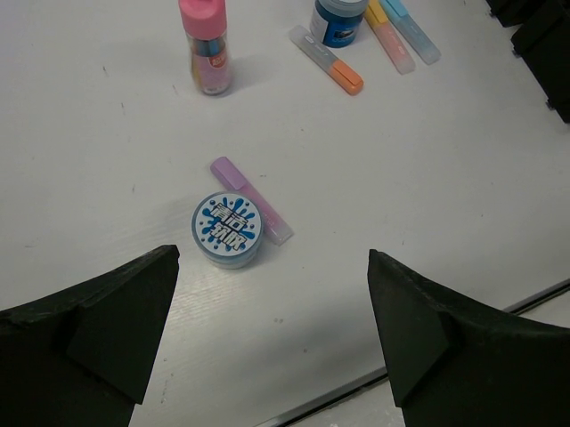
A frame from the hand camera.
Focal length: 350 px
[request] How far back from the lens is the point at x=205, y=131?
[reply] 41.0 centimetres
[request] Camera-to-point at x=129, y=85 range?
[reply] 41.5 centimetres
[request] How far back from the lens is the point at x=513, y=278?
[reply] 40.1 centimetres
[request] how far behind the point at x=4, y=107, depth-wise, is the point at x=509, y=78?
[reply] 8.6 centimetres
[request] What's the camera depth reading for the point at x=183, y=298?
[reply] 35.8 centimetres
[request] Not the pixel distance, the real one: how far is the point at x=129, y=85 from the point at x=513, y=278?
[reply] 50.5 centimetres
